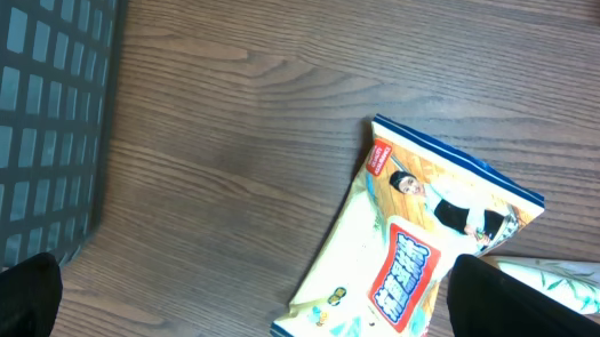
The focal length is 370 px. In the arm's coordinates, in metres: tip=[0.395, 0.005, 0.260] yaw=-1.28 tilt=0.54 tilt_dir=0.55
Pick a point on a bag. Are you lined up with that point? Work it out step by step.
Bag: at (433, 207)
Where the gripper would land: (288, 195)
Offset right in the image ~ 0.112 m
Offset up in the image ~ -0.002 m
Image right, in the arm's axes = (cos(yaw), sin(yaw)) = (cos(-1.28), sin(-1.28)) = (0.287, -0.958)
Image up, in the arm's axes = (-sin(yaw), cos(yaw)) = (0.958, 0.287)
Move = offset right * image right + offset up * image up = 0.112 * (0.287, -0.958) + (-0.002) * (0.958, 0.287) = (0.030, -0.108) m
Goal = tip + move = (0.395, 0.005) + (0.030, -0.108) = (0.425, -0.103) m
Distance to move = sqrt(0.030**2 + (-0.108)**2) = 0.112 m
Lined up (within 0.02 m)? 0.112 >= 0.02, so no
